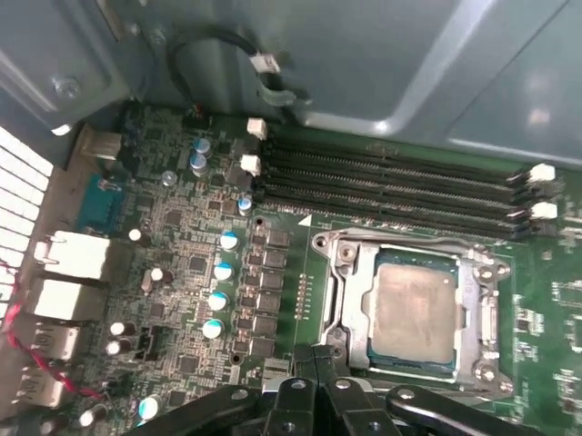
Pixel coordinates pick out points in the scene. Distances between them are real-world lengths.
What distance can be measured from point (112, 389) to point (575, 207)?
246mm

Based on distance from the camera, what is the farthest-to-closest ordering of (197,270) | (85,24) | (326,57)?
1. (197,270)
2. (326,57)
3. (85,24)

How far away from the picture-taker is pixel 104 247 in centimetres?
14.6

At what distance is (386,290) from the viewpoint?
6.73 inches

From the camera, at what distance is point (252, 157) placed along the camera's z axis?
0.171 meters

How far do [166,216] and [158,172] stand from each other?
0.025 metres

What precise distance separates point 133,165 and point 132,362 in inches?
3.72

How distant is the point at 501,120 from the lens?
171 mm

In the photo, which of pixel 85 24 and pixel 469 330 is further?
pixel 469 330

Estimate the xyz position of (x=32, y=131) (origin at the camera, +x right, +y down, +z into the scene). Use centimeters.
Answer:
(-9.4, -3.3, 13.0)

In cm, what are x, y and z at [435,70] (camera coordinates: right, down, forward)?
(6.1, -6.3, 14.8)

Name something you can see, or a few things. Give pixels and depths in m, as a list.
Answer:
- grey case wall (364, 54): 0.149 m
- cpu cover (472, 272): 0.177 m

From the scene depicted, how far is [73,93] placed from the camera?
126mm

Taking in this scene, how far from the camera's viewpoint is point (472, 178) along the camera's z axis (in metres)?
0.194

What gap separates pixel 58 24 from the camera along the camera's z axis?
0.350 feet

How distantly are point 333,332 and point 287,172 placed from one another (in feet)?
0.274

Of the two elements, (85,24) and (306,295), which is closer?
(85,24)

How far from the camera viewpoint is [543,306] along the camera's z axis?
181mm
